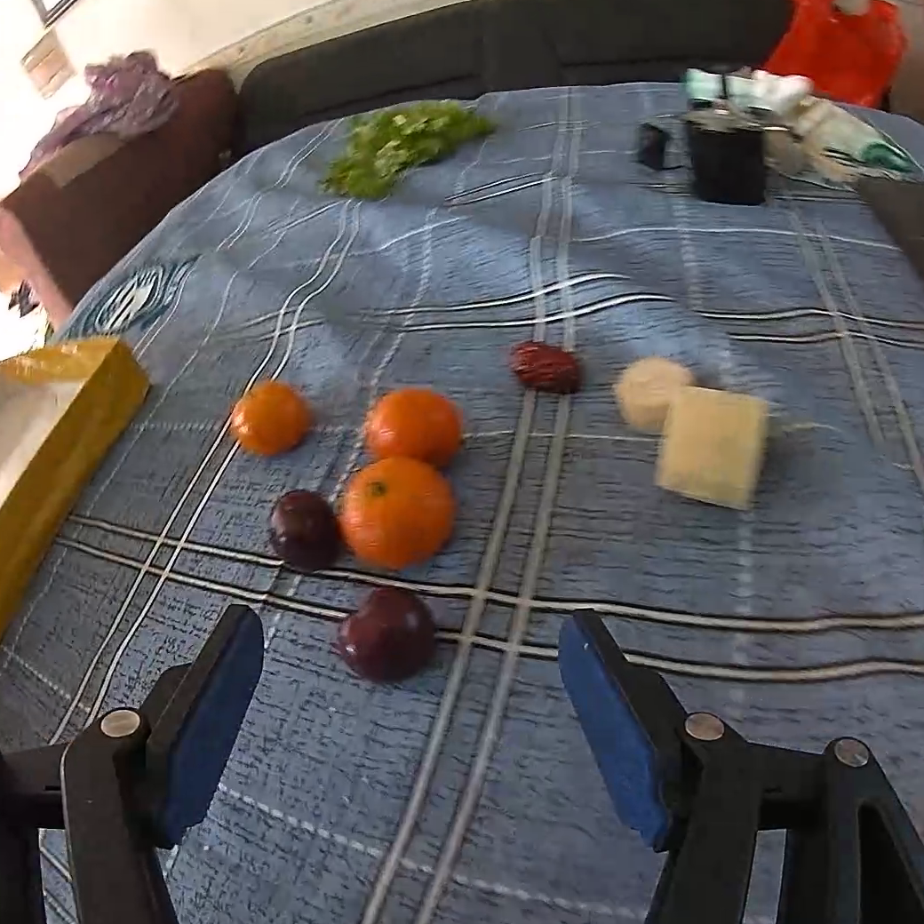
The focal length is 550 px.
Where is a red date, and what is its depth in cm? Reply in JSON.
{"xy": [546, 366], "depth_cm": 21.1}
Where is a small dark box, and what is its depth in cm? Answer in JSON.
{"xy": [726, 157], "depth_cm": 24.5}
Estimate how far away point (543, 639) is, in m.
0.156
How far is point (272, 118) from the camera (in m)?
1.373
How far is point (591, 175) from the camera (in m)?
0.328
